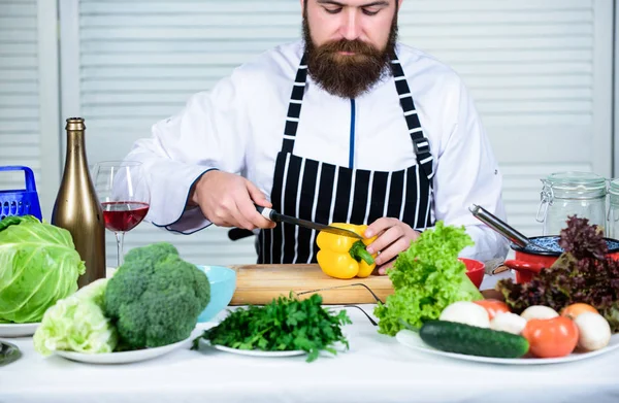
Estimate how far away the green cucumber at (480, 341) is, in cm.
165.6
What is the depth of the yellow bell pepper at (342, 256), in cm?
224.3
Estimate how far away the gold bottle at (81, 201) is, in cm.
198.1
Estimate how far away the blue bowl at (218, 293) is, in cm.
190.7
